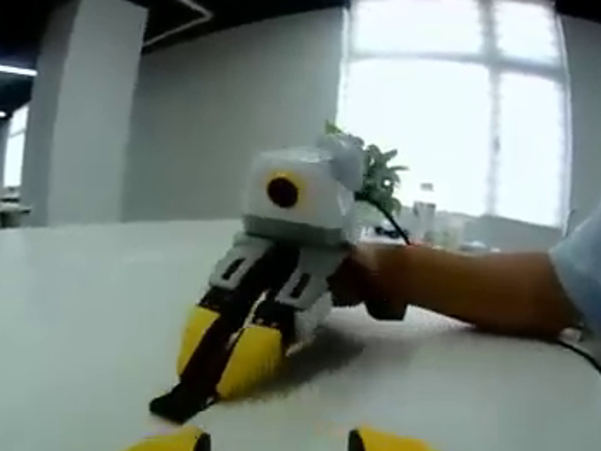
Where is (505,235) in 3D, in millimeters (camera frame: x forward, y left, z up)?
(1870, -1184, -36)

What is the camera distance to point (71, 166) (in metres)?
2.095

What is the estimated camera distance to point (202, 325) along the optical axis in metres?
0.194

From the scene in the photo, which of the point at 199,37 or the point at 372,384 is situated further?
the point at 199,37

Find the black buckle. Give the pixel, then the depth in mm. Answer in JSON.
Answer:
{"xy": [190, 387], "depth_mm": 162}

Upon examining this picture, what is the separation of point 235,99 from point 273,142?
0.553 metres

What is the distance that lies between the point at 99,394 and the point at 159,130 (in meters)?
3.450

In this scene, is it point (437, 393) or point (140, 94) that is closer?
point (437, 393)

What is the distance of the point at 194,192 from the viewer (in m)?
2.970

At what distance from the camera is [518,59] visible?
1780mm

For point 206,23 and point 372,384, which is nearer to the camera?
point 372,384

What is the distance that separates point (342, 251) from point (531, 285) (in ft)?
0.619

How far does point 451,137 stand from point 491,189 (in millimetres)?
388

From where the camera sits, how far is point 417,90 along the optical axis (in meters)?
2.133

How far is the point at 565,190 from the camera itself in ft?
5.513

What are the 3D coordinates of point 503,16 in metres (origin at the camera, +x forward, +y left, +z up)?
(1.802, -1.329, 1.366)

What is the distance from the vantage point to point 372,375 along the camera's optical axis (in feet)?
0.689

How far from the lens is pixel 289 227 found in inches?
9.82
